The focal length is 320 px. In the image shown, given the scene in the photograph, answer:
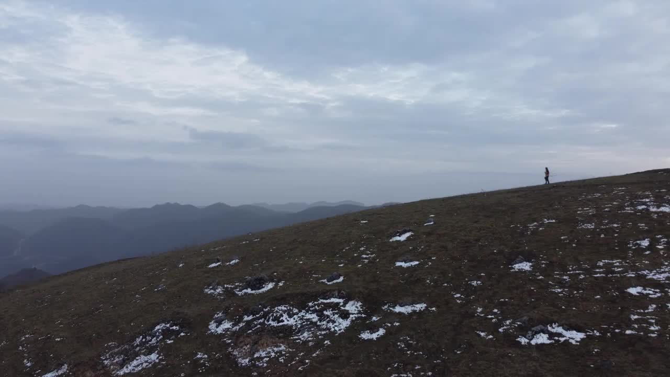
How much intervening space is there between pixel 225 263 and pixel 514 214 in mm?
35831

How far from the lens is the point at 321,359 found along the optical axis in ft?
65.3

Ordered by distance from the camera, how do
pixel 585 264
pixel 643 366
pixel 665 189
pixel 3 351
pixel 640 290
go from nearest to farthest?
pixel 643 366 → pixel 640 290 → pixel 585 264 → pixel 3 351 → pixel 665 189

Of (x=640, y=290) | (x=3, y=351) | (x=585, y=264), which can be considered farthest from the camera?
(x=3, y=351)

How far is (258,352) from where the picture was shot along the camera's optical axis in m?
21.6

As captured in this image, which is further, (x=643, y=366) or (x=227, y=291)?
(x=227, y=291)

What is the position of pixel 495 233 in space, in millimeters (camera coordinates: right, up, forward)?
(16637, -4695, 33094)

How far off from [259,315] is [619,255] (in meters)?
28.6

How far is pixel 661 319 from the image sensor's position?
57.4 feet

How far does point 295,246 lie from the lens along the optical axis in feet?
136

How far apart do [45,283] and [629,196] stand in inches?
3471

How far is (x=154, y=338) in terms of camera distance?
25.8m

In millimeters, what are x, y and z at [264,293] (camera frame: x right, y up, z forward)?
(-6556, -9773, 29719)

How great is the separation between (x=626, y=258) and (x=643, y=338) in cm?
991

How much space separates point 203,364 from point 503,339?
62.7ft

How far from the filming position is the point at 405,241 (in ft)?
117

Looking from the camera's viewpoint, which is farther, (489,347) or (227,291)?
(227,291)

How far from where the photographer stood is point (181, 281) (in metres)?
36.5

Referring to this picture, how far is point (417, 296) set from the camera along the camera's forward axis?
80.7 ft

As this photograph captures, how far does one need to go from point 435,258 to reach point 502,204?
19023 millimetres

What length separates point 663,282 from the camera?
20516 mm

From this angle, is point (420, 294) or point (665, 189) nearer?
point (420, 294)

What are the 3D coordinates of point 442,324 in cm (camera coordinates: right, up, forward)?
(704, -892, 2088)
